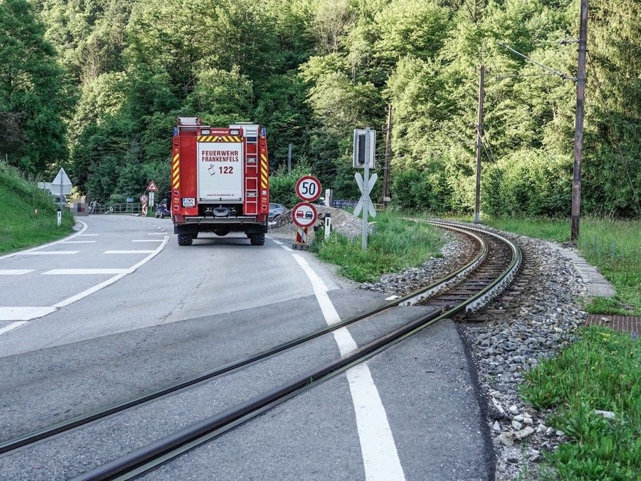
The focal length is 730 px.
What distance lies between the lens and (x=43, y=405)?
5.13 metres

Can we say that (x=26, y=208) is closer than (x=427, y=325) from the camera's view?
No

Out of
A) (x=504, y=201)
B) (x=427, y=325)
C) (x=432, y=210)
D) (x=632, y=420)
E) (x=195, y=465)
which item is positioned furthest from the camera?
(x=432, y=210)

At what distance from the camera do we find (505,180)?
44066 millimetres

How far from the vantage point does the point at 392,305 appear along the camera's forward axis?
10235 mm

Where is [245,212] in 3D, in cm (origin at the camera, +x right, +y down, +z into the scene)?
(-221, -83, 2134)

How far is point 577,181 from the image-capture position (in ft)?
76.6

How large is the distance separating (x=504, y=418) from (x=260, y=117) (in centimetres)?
7061

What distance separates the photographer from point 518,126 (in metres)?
50.7

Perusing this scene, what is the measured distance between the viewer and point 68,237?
26436 mm

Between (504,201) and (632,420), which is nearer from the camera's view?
(632,420)

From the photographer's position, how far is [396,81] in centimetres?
6256

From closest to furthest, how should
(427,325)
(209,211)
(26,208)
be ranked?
1. (427,325)
2. (209,211)
3. (26,208)

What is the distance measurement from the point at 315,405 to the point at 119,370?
6.35 ft

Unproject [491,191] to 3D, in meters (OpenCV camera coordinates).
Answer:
(10.63, -3.06, 45.86)

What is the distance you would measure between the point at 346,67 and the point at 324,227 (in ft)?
169

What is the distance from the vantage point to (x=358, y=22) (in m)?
72.1

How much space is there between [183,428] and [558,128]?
36.4 metres

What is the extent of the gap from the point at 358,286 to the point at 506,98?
43536mm

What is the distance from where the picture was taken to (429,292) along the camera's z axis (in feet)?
38.4

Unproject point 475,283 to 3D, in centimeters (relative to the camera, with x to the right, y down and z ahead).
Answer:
(276, 77, 1316)

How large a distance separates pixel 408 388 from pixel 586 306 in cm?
543

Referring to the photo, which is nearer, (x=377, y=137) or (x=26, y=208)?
(x=26, y=208)
